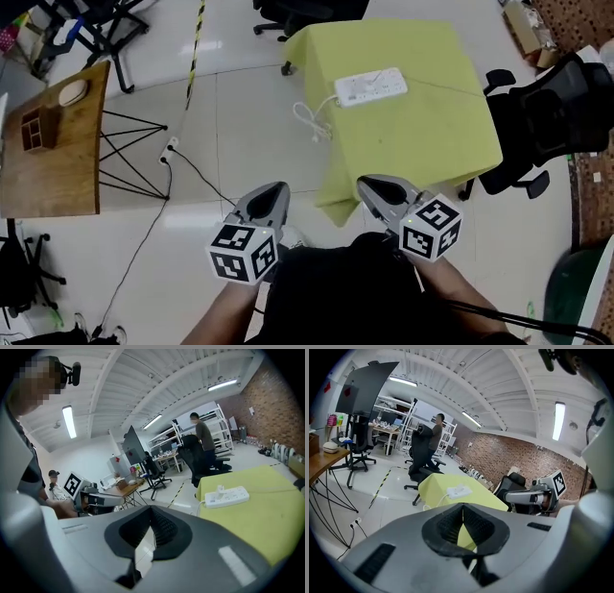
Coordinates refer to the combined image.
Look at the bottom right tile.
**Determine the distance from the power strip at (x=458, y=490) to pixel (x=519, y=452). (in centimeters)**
286.4 cm

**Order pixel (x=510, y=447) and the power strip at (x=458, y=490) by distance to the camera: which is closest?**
the power strip at (x=458, y=490)

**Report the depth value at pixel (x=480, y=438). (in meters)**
3.939 m

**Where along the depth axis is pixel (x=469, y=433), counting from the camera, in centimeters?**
478.5 cm

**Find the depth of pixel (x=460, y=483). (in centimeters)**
70.2 cm

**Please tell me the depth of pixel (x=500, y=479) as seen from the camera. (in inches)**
104.0 in

